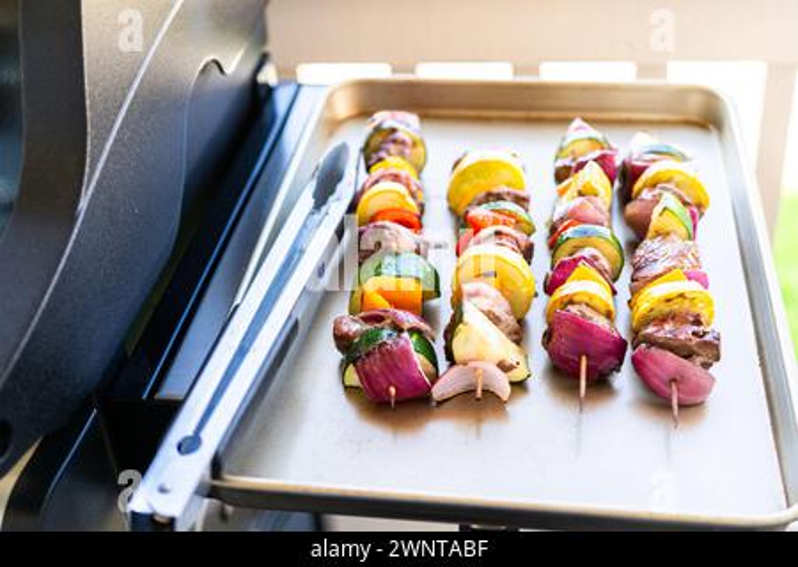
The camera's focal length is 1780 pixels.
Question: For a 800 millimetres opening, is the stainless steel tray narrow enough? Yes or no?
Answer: yes

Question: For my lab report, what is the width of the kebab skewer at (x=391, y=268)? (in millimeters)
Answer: ~50 millimetres

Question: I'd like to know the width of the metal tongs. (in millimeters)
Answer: ~38 millimetres

